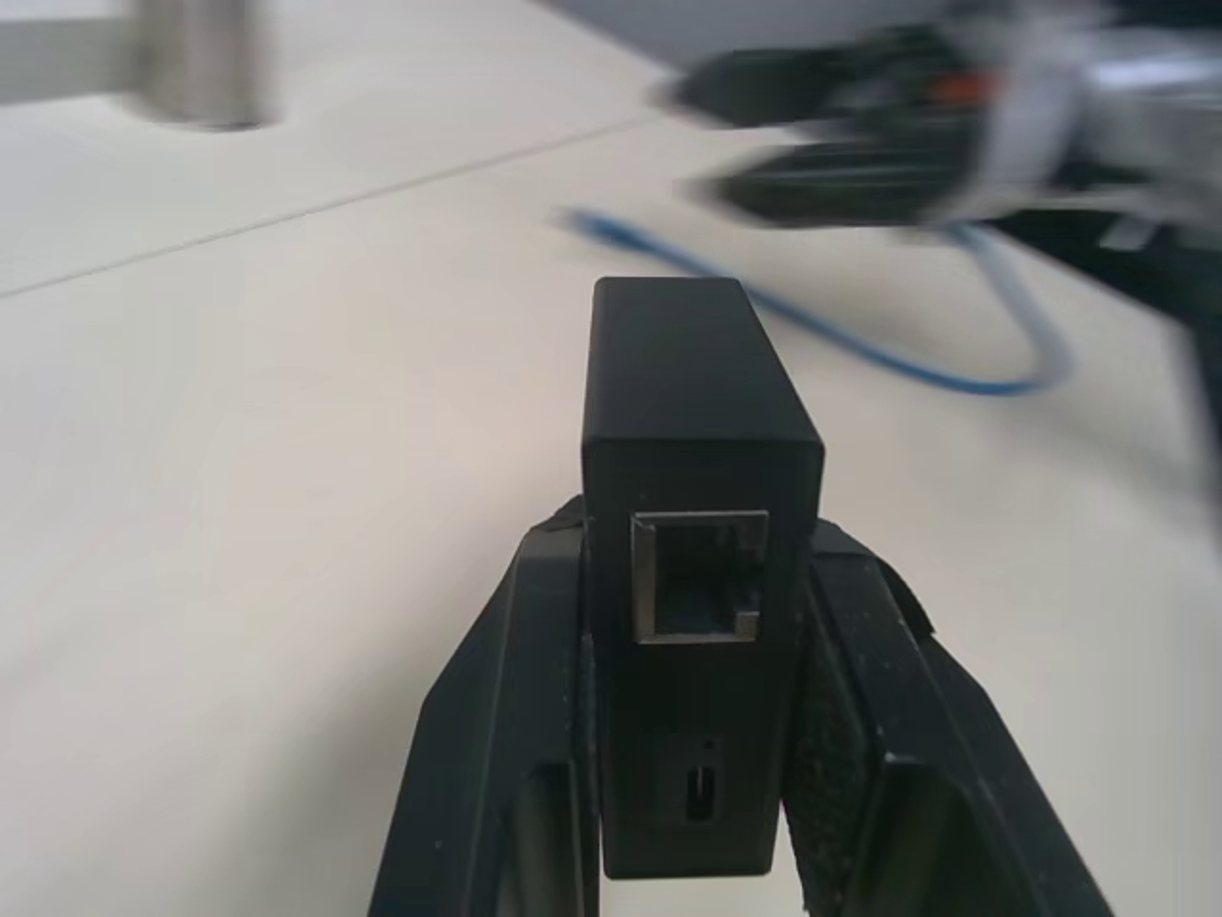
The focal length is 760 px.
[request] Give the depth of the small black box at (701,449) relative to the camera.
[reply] The small black box at (701,449) sits about 6.5 centimeters away.
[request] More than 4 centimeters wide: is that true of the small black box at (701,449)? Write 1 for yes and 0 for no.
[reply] 0
